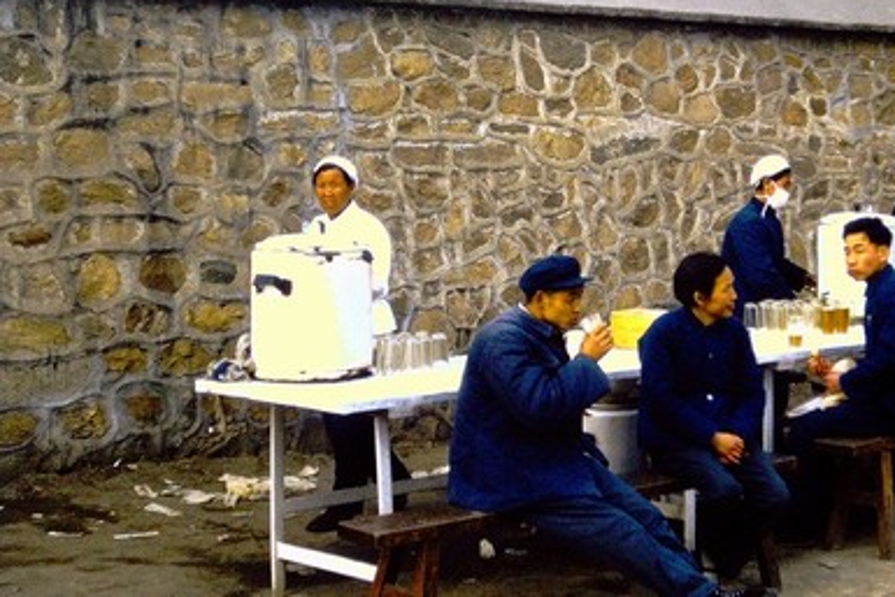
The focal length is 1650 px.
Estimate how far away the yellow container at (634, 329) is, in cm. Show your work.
Edge pixels: (611, 312), (666, 311)
Physical size ≈ 24.6 cm
Size in pixels = √((666 - 611)² + (312 - 311)²) = 55 px
Depth = focal length · physical size / size in pixels = 1650 · 24.6 / 55 = 738.0 cm
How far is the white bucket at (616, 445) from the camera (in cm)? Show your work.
Edge pixels: (617, 405), (617, 475)
Physical size ≈ 29.8 cm
Size in pixels = 475 - 405 = 70 px
Depth = focal length · physical size / size in pixels = 1650 · 29.8 / 70 = 702.4 cm
